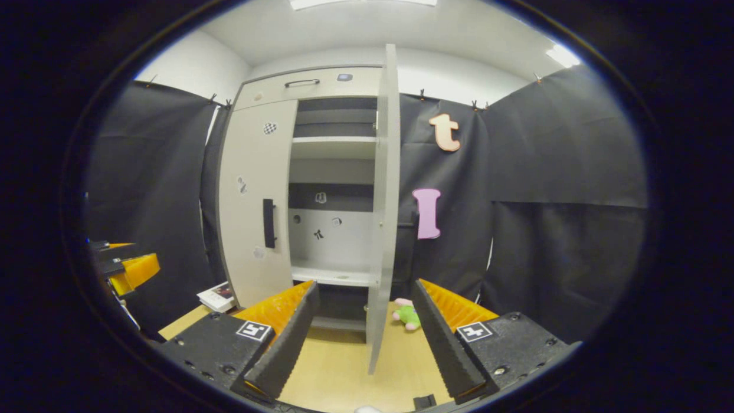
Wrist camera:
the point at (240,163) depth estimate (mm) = 421
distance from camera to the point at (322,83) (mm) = 411
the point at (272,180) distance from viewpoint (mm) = 425
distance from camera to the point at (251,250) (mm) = 440
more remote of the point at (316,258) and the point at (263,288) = point at (316,258)
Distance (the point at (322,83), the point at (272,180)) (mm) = 321
